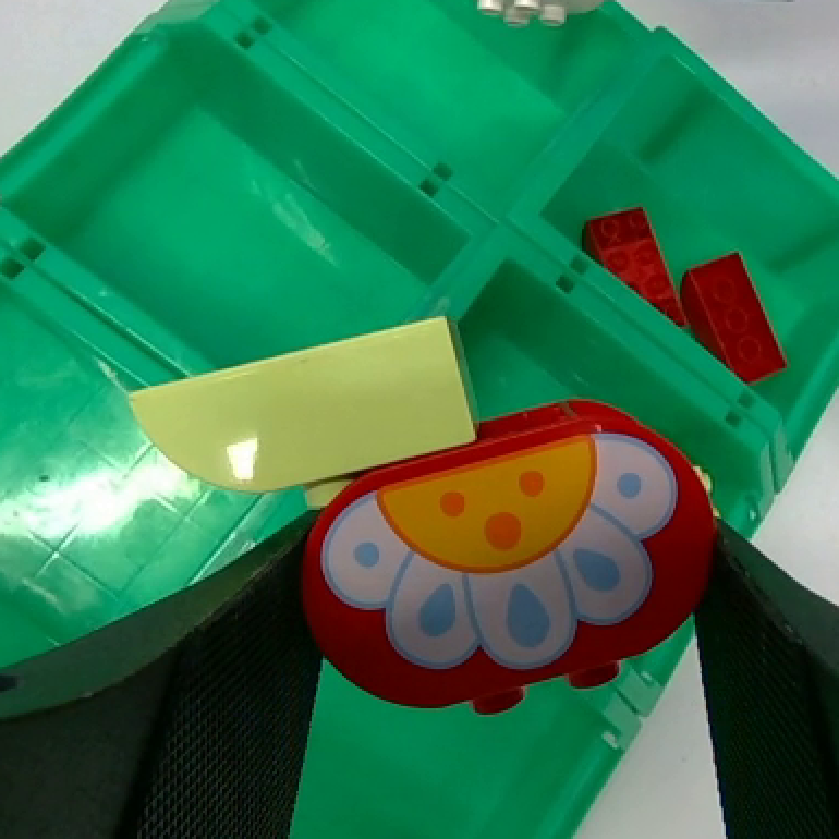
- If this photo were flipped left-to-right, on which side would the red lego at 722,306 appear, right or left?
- left
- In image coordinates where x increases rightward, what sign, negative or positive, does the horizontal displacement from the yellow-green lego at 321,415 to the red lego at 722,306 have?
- positive
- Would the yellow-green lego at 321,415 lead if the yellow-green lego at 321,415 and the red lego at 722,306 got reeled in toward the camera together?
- yes
